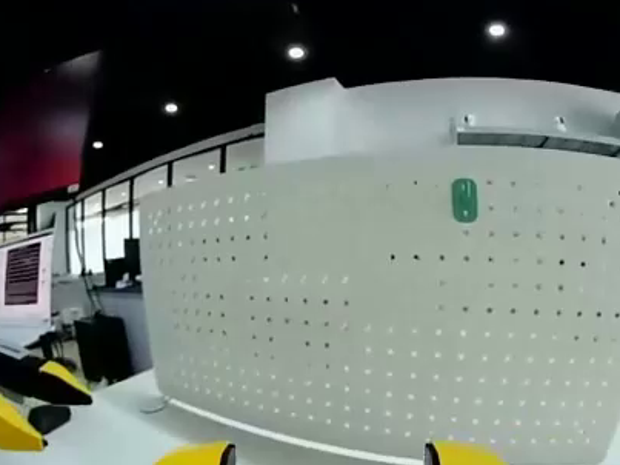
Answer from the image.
depth of the spot at (154,393): 52.3 cm
which nearer the spot at (582,339) vs the spot at (299,62): The spot at (582,339)
depth to the spot at (93,382): 207.2 cm
